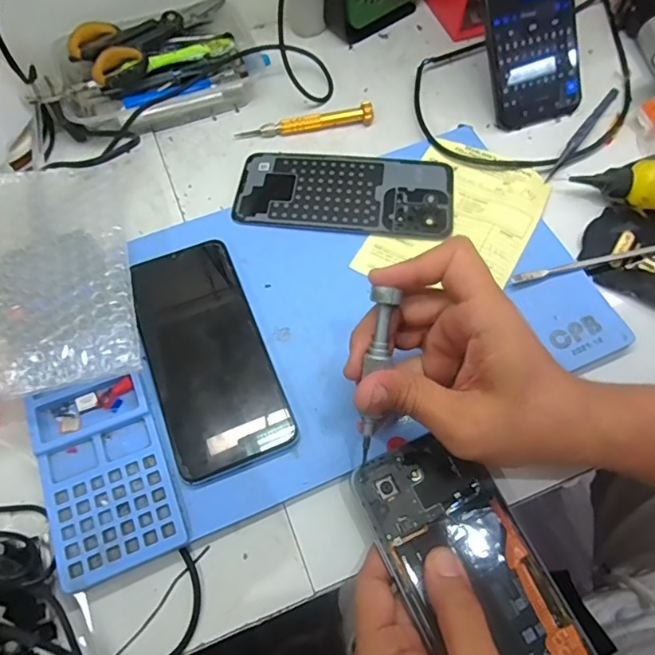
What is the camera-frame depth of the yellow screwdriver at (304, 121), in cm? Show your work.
Edge pixels: (235, 138), (373, 108)
True span across the line of sight: about 12.0 cm
Apparent span = sqrt((373 - 235)^2 + (138 - 108)^2) = 141 px
Focal length: about 520 px
Depth = focal length * true span / apparent span = 520 * 12.0 / 141 = 44.3 cm
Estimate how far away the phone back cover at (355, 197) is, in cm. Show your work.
Edge pixels: (238, 185), (452, 202)
True span across the line of sight: about 16.9 cm
Apparent span = sqrt((452 - 238)^2 + (202 - 185)^2) = 215 px
Depth = focal length * true span / apparent span = 520 * 16.9 / 215 = 40.9 cm
